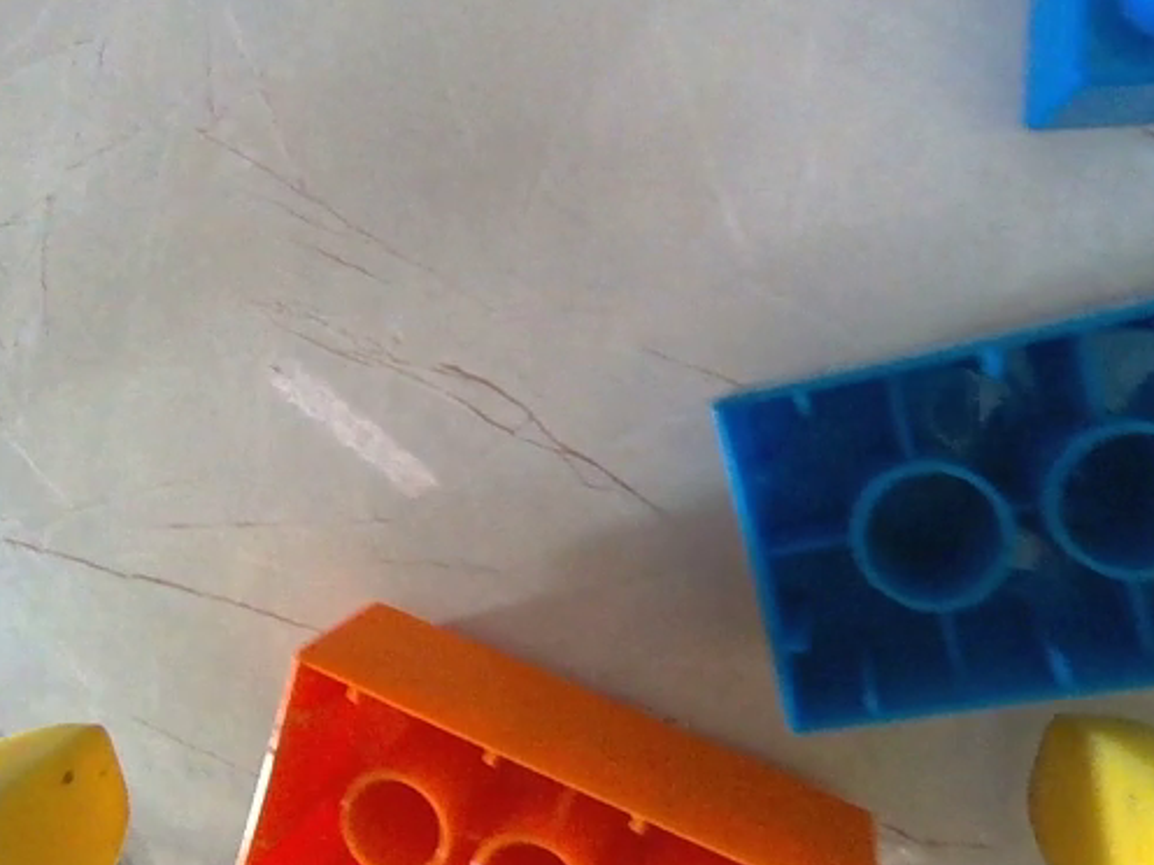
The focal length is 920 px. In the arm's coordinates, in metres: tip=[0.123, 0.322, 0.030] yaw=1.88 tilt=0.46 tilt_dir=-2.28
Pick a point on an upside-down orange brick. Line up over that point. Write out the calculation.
Upside-down orange brick: at (547, 840)
Going straight down, the gripper lands at: (580, 756)
Gap right in the image ≈ -0.002 m
Gap up in the image ≈ -0.008 m
Image right, in the arm's axes = (cos(yaw), sin(yaw)) = (cos(1.88), sin(1.88)) = (-0.304, 0.953)
Image up, in the arm's axes = (-sin(yaw), cos(yaw)) = (-0.953, -0.304)
Move = gap right · image right + gap up · image up = -0.002 · (-0.304, 0.953) + (-0.008) · (-0.953, -0.304) = (0.008, 0.001) m
Target = tip + move = (0.123, 0.322) + (0.008, 0.001) = (0.131, 0.323) m
Length of the move = √(0.008² + 0.001²) = 0.008 m
Lined up before moving (within 0.02 m)? 0.008 < 0.02, so yes
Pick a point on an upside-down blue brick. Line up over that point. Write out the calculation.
Upside-down blue brick: at (1036, 515)
Going straight down, the gripper lands at: (580, 756)
Gap right in the image ≈ 0.043 m
Gap up in the image ≈ 0.027 m
Image right, in the arm's axes = (cos(yaw), sin(yaw)) = (cos(1.88), sin(1.88)) = (-0.304, 0.953)
Image up, in the arm's axes = (-sin(yaw), cos(yaw)) = (-0.953, -0.304)
Move = gap right · image right + gap up · image up = 0.043 · (-0.304, 0.953) + 0.027 · (-0.953, -0.304) = (-0.039, 0.033) m
Target = tip + move = (0.123, 0.322) + (-0.039, 0.033) = (0.084, 0.355) m
Length of the move = √((-0.039)² + 0.033²) = 0.051 m
Lined up before moving (within 0.02 m)? 0.051 ≥ 0.02, so no
